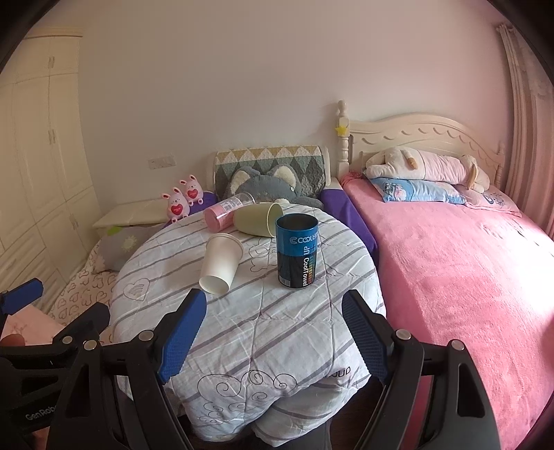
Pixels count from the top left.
Q: The striped cloth near <263, 322> or the green cup near <258, 219>: which one is farther away from the camera?
A: the green cup
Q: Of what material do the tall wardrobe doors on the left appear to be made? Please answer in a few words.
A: Painted wood or a similar board
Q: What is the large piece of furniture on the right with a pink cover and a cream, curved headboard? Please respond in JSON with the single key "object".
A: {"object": "bed"}
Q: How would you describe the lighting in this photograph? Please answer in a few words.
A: Bright and fairly even
Q: What distance is the pink cup near <222, 215> from the camera at?
A: 51.7 centimetres
Q: real length of the dark blue cup near <297, 250>?
A: 12.4 centimetres
